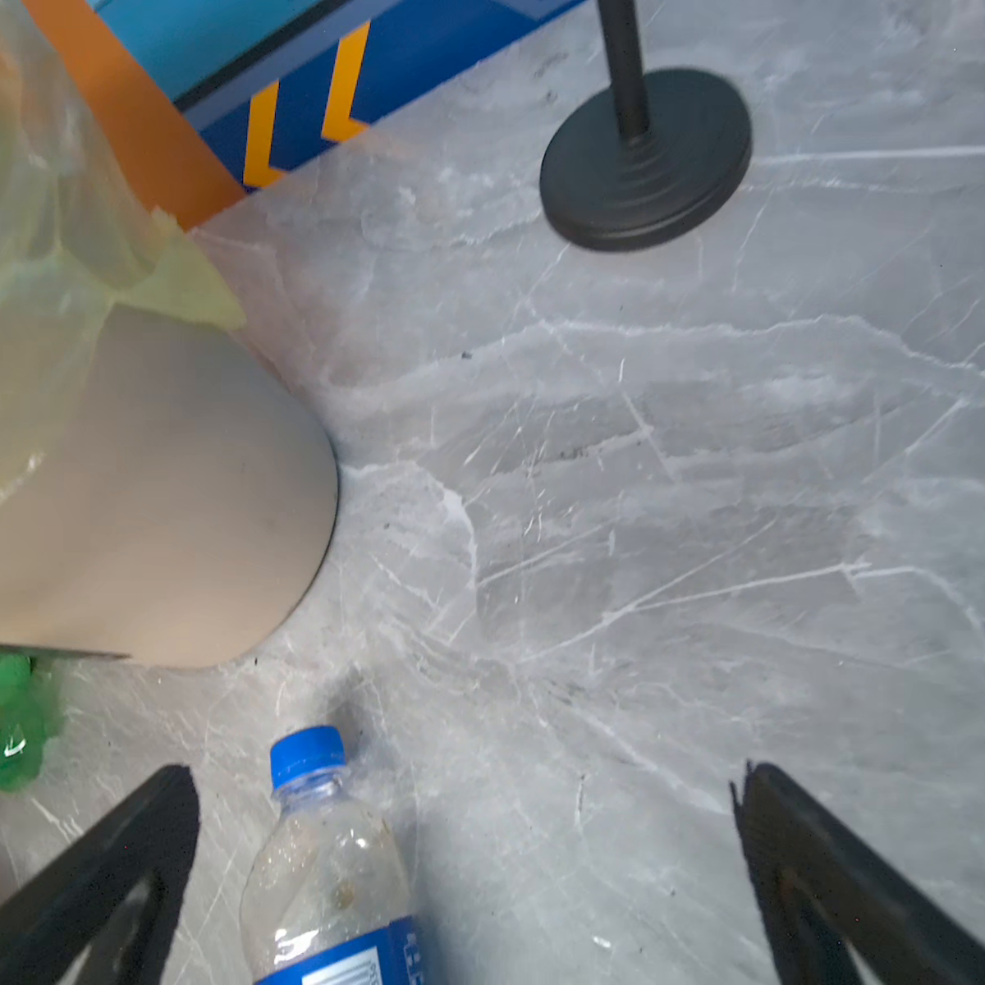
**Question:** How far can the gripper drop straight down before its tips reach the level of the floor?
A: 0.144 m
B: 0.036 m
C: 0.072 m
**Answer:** A

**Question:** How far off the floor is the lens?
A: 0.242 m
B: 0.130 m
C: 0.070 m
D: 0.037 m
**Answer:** A

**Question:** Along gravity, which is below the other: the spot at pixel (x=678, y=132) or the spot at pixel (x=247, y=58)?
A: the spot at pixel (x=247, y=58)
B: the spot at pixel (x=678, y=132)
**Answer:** B

